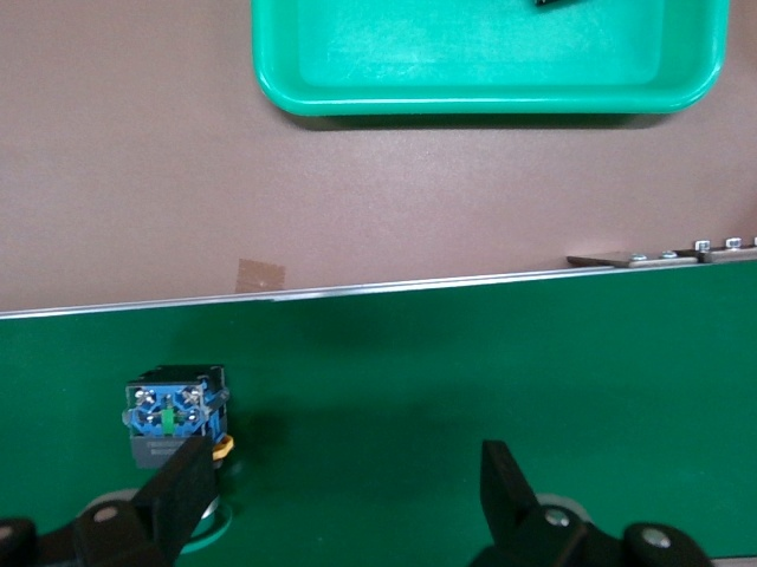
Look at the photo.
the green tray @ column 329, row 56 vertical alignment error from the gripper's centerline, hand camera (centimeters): up by 18.1
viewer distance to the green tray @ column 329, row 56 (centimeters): 26.7
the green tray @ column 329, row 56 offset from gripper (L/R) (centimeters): left by 1.9
